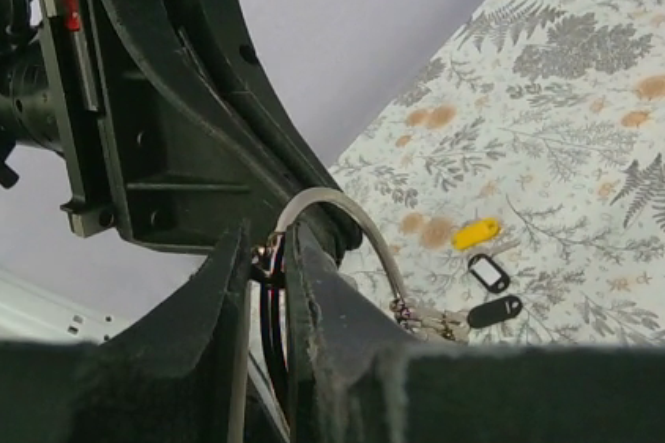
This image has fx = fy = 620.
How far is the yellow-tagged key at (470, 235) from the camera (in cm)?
57.1
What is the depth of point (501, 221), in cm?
57.6
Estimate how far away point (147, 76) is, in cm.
19.7
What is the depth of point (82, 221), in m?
0.225
